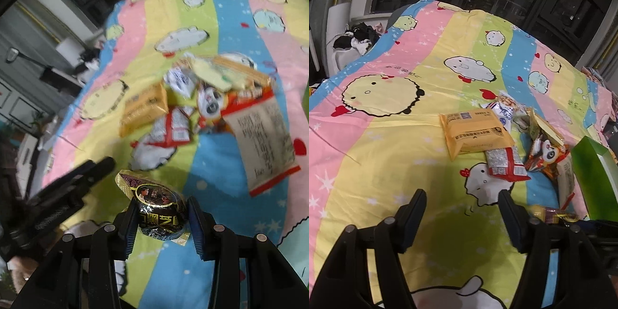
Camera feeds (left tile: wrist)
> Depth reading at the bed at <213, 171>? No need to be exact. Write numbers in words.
six inches
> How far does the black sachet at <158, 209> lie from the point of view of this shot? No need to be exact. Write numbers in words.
four inches
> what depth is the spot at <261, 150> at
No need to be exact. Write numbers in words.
four inches
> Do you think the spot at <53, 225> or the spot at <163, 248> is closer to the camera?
the spot at <53, 225>
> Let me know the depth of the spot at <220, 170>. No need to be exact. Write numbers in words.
six inches
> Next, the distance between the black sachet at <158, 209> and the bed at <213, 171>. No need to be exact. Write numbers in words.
three inches
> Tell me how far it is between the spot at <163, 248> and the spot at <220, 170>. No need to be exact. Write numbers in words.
four inches
